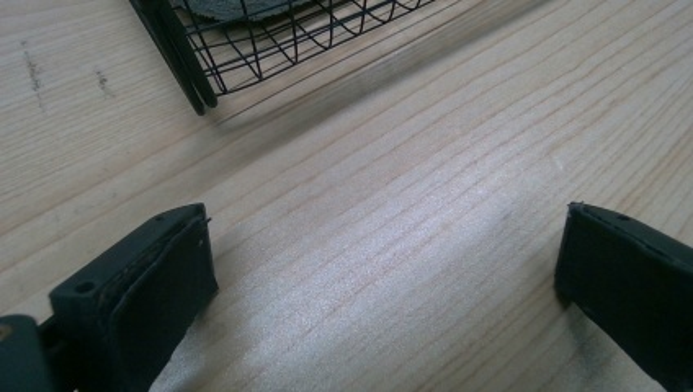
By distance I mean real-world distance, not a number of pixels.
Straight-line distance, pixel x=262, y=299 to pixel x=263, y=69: nine centimetres.
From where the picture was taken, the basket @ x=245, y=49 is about fourteen centimetres away.
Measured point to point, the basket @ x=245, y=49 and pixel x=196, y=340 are eleven centimetres apart.
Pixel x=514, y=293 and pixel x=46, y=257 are thirteen centimetres apart.
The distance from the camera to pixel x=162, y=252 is seven centimetres.
